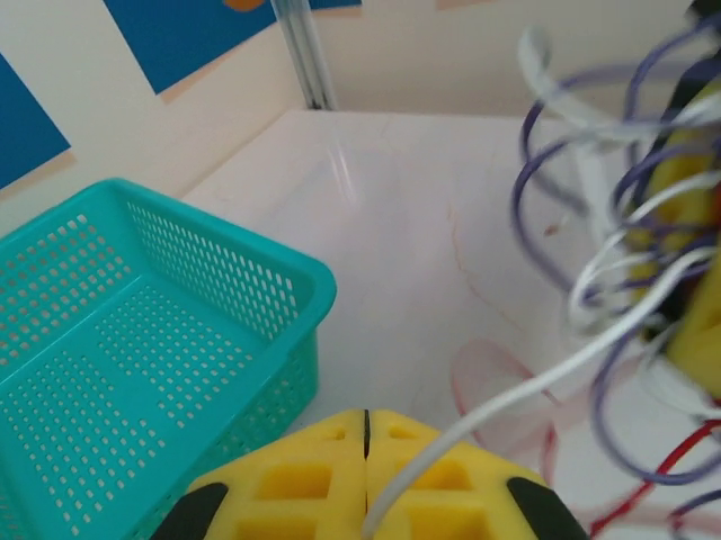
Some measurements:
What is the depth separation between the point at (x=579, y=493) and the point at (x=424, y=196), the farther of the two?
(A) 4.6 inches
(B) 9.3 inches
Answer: B
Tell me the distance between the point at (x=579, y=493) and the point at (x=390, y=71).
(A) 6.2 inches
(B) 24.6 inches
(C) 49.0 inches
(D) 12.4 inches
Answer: B
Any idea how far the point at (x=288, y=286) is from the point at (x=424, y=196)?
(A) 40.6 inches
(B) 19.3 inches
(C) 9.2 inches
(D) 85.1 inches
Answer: C
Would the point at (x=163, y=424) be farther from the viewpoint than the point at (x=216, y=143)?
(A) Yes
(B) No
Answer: B
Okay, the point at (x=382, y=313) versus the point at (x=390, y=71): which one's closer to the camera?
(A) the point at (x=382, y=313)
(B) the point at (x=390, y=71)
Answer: A
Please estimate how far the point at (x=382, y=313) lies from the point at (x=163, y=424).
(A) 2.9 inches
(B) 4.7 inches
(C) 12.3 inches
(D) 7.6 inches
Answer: D
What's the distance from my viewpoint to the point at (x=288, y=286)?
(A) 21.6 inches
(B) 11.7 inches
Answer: B
